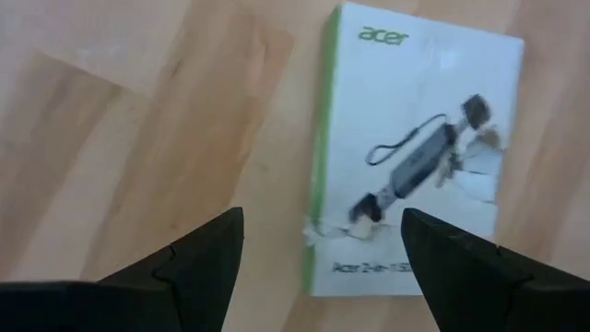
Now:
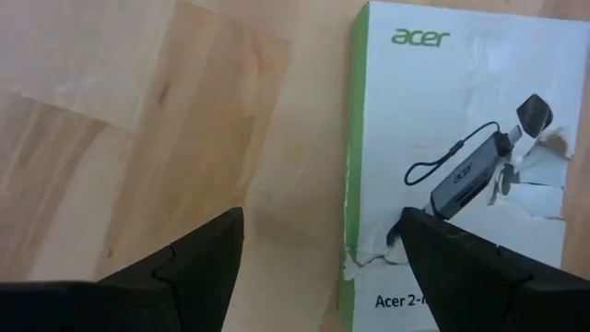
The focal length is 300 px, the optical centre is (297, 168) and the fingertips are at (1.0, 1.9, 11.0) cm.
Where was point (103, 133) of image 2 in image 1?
[120, 97]
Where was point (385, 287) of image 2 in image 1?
[343, 255]
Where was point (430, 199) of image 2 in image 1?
[390, 179]
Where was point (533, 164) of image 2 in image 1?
[473, 155]
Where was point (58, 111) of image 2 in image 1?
[81, 74]
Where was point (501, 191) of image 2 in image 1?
[447, 176]
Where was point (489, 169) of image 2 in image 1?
[438, 156]
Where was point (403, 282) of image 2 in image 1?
[359, 253]
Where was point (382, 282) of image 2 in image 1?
[340, 251]
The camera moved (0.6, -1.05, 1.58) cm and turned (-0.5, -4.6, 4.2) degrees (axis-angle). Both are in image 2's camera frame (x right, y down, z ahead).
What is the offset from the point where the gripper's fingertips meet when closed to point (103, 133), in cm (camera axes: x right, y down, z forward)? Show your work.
Same point in image 1: (120, 97)
Lens distortion: small
With the camera's turn undone = (120, 97) rotated by (0.5, 4.6, -4.2) degrees = (146, 109)
Parallax in x = 146 - 103 = 43 px
Pixels from centre = 146 - 297 = -151 px
Depth = (focal length * move right - pixels from centre * move ahead) / parallax = (300 * 0.6 - (-151) * 1.58) / 43 = (180 - (-238.58)) / 43 = 418.58 / 43 = 9.7 cm
Right of the camera = (x - centre x) * depth / focal length = (103 - 297) * 9.7 / 300 = -6.3 cm
Down from the camera = (y - centre y) * depth / focal length = (133 - 168) * 9.7 / 300 = -1.1 cm
From the fingertips = (right, down, depth) - fingertips = (-6.3, -1.1, 9.7) - (1.0, 1.9, 11.0) = (-7.3, -3.0, -1.3) cm
Between the fingers? no
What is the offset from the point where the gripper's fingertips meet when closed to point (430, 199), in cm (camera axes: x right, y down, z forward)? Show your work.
Same point in image 1: (390, 179)
Lens distortion: small
With the camera's turn undone = (390, 179) rotated by (0.5, 4.6, -4.2) degrees = (418, 169)
Parallax in y = 169 - 199 = -30 px
Pixels from centre = 169 - 168 = 1 px
Depth = (focal length * move down - pixels from centre * move ahead) / parallax = (300 * (-1.05) - 1 * 1.58) / (-30) = (-315 - 1.58) / (-30) = -316.58 / (-30) = 10.6 cm
Right of the camera = (x - centre x) * depth / focal length = (430 - 297) * 10.6 / 300 = 4.7 cm
Down from the camera = (y - centre y) * depth / focal length = (199 - 168) * 10.6 / 300 = 1.1 cm
From the fingertips = (right, down, depth) - fingertips = (4.7, 1.1, 10.6) - (1.0, 1.9, 11.0) = (3.7, -0.8, -0.4) cm
Between the fingers? maybe
